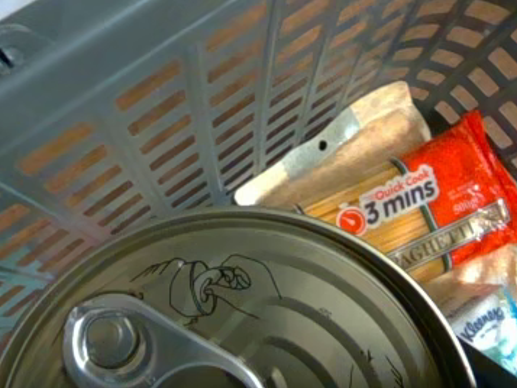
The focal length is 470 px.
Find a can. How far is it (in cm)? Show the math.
Pixel: (296, 307)
Edges: (15, 331), (451, 332)
Size in pixels = √((451 - 15)² + (332 - 331)²) = 436 px
Real size ≈ 6.7 cm
Depth = focal length × real size / size in pixels = 470 × 6.7 / 436 = 7.2 cm
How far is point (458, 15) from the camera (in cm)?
27.6
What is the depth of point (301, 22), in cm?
18.8
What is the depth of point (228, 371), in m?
0.071
